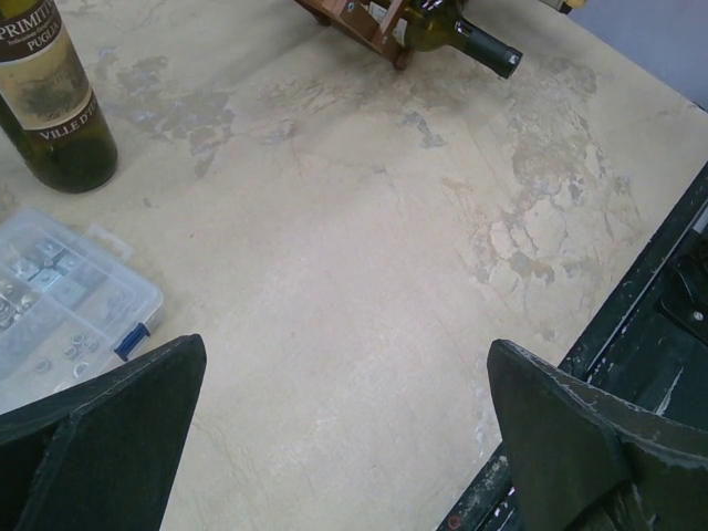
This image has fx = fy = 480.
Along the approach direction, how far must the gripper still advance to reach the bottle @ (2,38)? Approximately 220 mm.
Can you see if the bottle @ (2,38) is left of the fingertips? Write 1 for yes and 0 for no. 1
